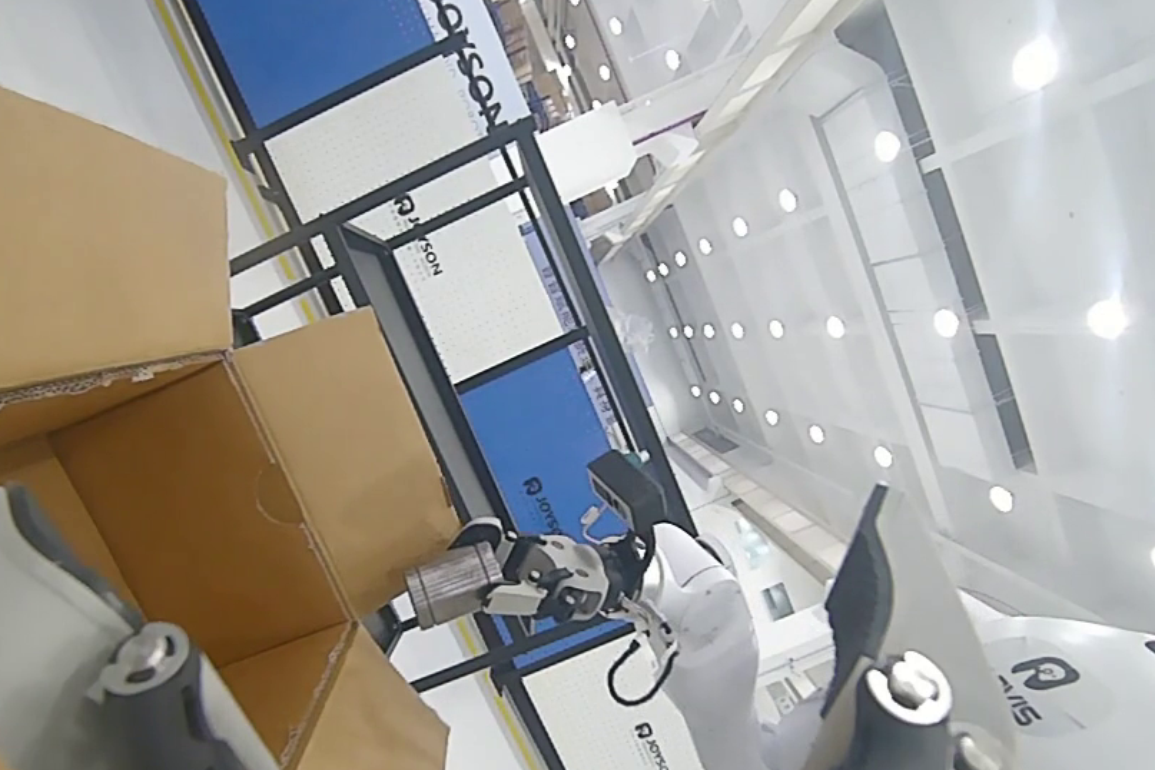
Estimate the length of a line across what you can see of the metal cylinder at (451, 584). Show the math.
Real size ≈ 7.3 cm
Edges: (409, 599), (499, 569)
Apparent size = sqrt((499 - 409)^2 + (599 - 569)^2) = 95 px
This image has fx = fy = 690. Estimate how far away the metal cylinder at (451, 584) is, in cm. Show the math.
Distance = focal length * real size / apparent size = 690 * 7.3 / 95 = 53.0 cm
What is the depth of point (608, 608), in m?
0.60
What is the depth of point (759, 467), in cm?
651.3
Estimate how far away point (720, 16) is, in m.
5.17
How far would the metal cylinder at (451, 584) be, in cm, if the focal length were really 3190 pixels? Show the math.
Distance = focal length * real size / apparent size = 3190 * 7.3 / 95 = 245.1 cm
